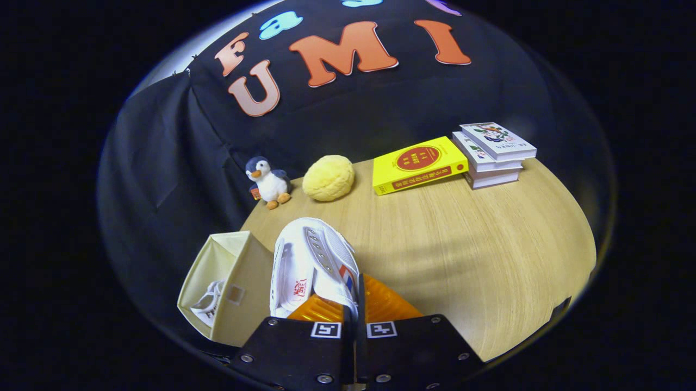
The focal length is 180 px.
From the lens, the yellow round plush at column 328, row 178 is about 19.1 inches away.
From where the picture was taken, point column 328, row 199 is about 20.6 inches away.
The yellow round plush at column 328, row 178 and the yellow book at column 418, row 165 are 9.8 inches apart.
Straight-line distance, the cream storage box at column 239, row 277 to the toy penguin at column 268, row 182: 18.4 inches.
